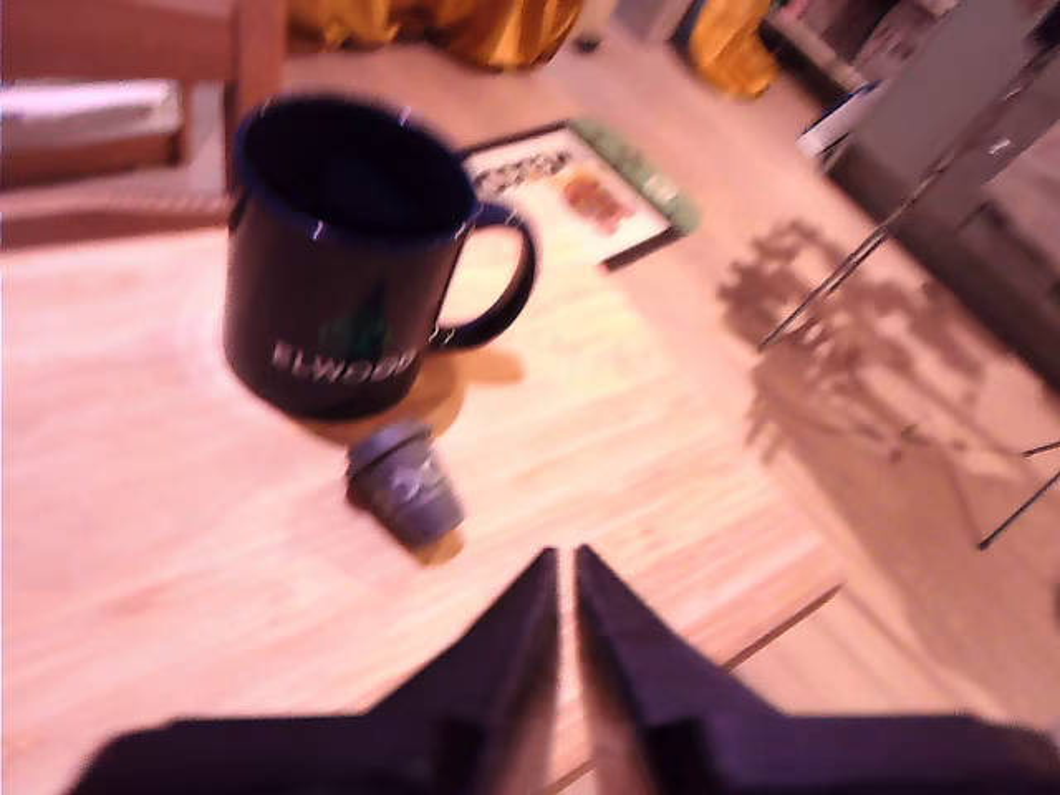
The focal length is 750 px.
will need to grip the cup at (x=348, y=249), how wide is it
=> 4.6 inches
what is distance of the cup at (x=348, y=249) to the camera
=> Looks like 9.0 inches.
